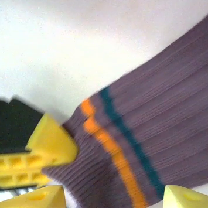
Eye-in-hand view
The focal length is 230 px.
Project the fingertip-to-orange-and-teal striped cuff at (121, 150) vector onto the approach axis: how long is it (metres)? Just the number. 0.079
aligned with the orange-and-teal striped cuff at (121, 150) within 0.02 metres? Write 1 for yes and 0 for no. 0
